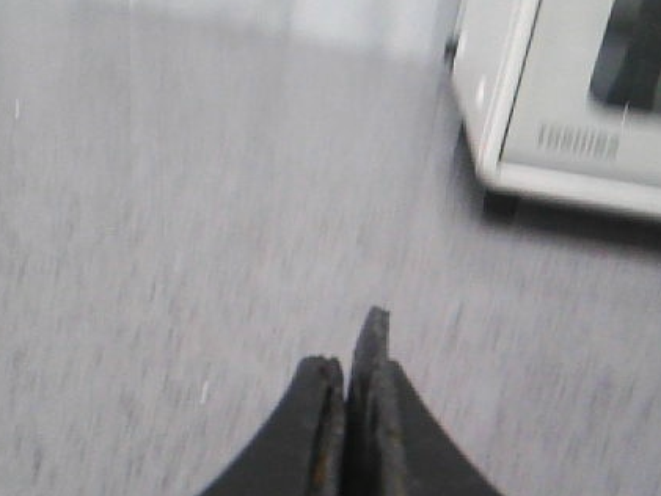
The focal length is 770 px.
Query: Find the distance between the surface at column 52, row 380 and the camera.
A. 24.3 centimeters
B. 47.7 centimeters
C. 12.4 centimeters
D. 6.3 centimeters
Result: A
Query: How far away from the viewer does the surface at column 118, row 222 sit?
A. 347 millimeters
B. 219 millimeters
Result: A
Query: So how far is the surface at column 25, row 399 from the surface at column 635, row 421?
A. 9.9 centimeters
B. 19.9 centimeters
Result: B
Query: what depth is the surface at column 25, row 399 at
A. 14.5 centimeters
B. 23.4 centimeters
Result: B
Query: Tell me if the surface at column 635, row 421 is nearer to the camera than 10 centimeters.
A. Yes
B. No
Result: B
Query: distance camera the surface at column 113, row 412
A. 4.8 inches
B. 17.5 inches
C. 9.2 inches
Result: C
